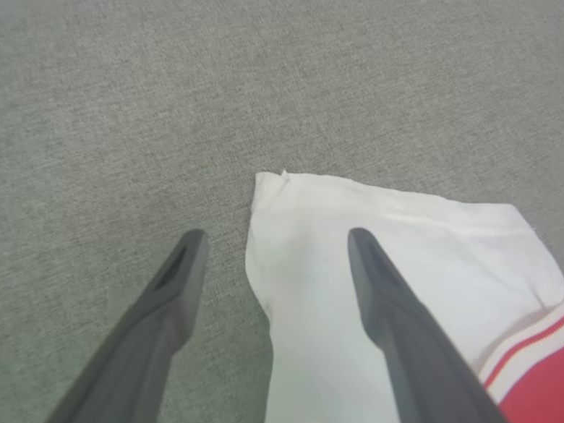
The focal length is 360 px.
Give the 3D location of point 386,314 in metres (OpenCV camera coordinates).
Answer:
(0.022, 0.022, 0.073)

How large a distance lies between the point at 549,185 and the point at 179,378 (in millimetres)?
216

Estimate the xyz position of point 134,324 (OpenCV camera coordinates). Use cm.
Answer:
(-3.1, 2.3, 7.4)

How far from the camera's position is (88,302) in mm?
142

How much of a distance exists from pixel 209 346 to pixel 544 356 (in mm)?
150

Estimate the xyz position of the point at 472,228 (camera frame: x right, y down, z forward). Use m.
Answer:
(0.095, 0.008, 0.173)

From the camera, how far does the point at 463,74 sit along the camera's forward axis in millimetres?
206

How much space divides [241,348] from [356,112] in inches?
5.06

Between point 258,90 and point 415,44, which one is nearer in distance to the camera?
point 258,90

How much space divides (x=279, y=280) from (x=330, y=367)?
42 mm

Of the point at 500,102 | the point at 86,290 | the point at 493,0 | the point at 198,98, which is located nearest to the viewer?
the point at 86,290

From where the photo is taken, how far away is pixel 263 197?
0.16 meters

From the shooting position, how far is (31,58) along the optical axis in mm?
171

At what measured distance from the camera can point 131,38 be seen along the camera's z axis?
0.600 ft

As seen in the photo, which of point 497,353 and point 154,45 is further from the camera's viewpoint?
point 154,45

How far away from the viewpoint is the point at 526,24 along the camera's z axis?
230 millimetres

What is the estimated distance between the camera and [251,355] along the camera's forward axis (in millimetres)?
146

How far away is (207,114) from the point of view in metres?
0.17

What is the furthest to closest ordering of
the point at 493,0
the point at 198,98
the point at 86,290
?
1. the point at 493,0
2. the point at 198,98
3. the point at 86,290

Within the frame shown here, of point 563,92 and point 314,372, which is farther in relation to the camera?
point 563,92

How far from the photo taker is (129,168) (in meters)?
0.16

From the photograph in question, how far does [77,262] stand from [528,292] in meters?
0.20

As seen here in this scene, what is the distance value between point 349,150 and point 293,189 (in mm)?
37
